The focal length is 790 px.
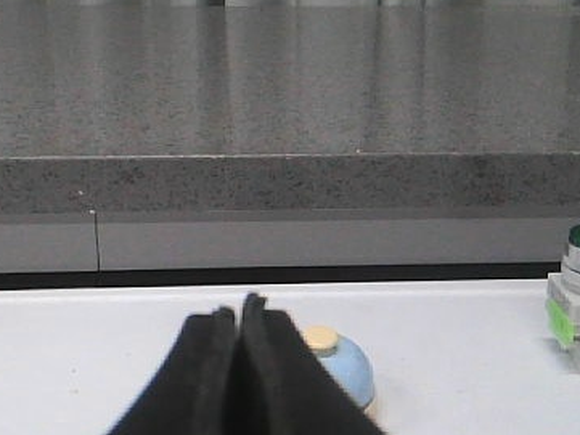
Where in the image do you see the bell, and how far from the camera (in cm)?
[346, 366], 40.7 cm

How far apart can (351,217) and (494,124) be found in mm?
127

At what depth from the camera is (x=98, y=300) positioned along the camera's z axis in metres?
0.522

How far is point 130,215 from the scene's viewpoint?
526mm

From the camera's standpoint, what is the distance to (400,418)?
425 mm

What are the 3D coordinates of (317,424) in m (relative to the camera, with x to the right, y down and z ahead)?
(0.003, 0.022, 0.085)

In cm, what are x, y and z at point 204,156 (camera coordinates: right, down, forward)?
(-5.5, -3.9, 50.4)

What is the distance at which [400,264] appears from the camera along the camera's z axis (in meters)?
0.568

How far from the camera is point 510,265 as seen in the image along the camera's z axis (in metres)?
0.576

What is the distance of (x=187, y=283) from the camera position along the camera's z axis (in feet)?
1.824

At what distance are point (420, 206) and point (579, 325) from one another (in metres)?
0.127

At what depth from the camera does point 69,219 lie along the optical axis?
20.57 inches

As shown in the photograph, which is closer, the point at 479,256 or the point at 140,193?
the point at 140,193

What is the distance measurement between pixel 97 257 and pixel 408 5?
0.707 metres

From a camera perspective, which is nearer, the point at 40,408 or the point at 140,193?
the point at 40,408

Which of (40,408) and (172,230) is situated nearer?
(40,408)

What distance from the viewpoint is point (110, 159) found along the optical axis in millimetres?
497

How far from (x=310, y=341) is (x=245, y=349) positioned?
30.6cm
